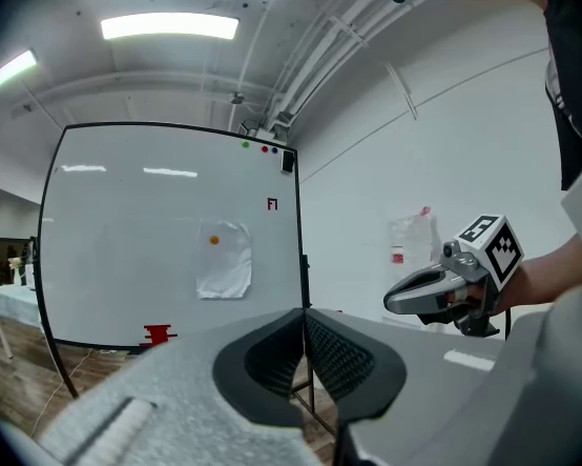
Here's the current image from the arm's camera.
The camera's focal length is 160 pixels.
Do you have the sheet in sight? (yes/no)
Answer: yes
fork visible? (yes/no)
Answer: no
